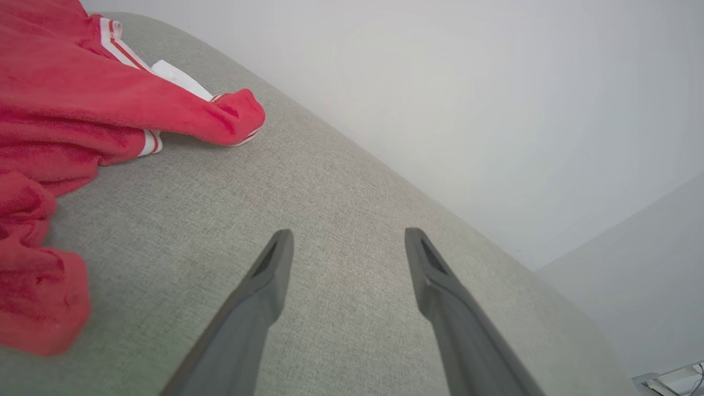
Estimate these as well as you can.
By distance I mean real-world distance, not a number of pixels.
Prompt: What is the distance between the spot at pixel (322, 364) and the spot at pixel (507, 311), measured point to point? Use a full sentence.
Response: From the spot at pixel (322, 364) to the spot at pixel (507, 311) it is 259 mm.

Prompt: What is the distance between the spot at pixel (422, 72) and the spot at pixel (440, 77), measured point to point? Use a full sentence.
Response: From the spot at pixel (422, 72) to the spot at pixel (440, 77) it is 34 mm.

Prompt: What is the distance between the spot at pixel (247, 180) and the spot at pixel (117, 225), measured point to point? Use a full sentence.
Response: From the spot at pixel (247, 180) to the spot at pixel (117, 225) it is 96 mm.

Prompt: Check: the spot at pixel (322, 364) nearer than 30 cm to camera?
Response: yep

